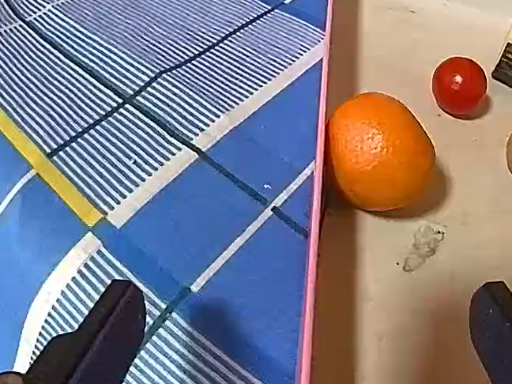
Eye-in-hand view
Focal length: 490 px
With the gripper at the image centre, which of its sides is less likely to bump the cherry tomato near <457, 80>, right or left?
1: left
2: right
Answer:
1
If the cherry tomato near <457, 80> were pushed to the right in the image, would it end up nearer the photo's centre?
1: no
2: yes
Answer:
1
